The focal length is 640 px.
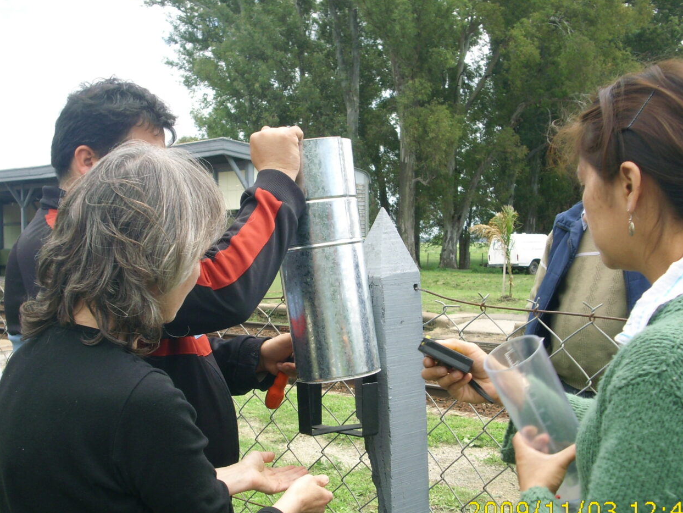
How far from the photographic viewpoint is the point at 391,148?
103ft

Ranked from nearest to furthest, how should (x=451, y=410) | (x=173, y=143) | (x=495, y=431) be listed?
1. (x=173, y=143)
2. (x=495, y=431)
3. (x=451, y=410)

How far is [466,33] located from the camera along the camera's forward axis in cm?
2753

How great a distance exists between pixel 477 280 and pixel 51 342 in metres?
20.3

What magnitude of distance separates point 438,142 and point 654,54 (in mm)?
10953

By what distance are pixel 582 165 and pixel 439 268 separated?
1118 inches

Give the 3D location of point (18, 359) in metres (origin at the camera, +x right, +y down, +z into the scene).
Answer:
(-0.66, 0.21, 1.30)

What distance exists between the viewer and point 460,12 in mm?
24910

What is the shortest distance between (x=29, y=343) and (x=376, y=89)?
31.0m

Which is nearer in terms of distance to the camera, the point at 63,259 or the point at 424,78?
the point at 63,259

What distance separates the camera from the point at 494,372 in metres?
1.15

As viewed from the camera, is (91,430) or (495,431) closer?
(91,430)

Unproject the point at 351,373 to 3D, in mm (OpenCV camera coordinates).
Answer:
(23, 254, 1397)

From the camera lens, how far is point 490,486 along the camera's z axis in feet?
13.4

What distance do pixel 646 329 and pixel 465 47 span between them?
1120 inches

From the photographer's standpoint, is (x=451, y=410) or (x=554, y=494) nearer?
(x=554, y=494)

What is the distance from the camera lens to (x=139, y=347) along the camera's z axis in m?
1.41

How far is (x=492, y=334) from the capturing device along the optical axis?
8475 mm

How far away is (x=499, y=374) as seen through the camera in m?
1.15

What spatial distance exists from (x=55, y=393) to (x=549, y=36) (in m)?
27.3

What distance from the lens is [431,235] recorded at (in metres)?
36.4

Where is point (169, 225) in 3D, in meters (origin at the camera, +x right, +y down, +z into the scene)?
(-0.33, -0.06, 1.25)

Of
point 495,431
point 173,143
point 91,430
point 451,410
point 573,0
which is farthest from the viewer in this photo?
point 573,0
